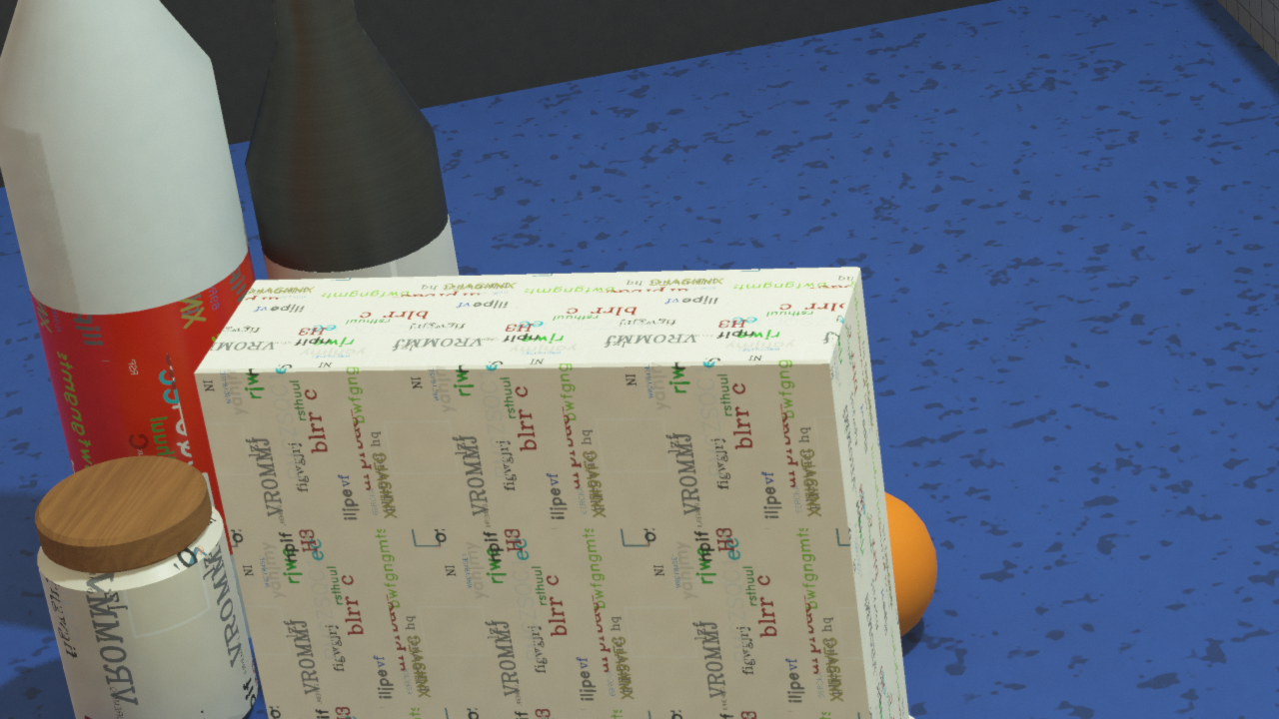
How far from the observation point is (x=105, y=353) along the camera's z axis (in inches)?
50.86

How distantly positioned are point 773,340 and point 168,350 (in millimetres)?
461

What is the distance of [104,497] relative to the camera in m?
1.267

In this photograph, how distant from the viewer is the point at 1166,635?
1.272 meters

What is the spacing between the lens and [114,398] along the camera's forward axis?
4.270 feet

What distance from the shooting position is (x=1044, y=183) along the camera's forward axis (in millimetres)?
1641

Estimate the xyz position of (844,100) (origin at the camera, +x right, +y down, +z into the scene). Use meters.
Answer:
(0.109, -0.137, 1.762)

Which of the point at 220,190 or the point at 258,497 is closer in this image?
the point at 258,497

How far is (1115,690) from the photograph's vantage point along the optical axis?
1.244 m

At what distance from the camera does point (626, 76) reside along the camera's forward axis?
6.002ft

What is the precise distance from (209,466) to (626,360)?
46.5 centimetres

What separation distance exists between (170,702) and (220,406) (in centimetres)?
37.5

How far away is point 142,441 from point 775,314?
47.2 cm

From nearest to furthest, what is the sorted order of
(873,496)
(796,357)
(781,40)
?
(796,357) < (873,496) < (781,40)

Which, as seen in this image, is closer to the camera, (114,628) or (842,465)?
(842,465)

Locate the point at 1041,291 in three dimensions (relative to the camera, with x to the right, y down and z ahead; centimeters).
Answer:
(18.6, -3.2, 153.9)

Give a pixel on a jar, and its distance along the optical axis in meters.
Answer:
(144, 594), 1.246 meters

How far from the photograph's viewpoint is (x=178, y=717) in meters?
1.273
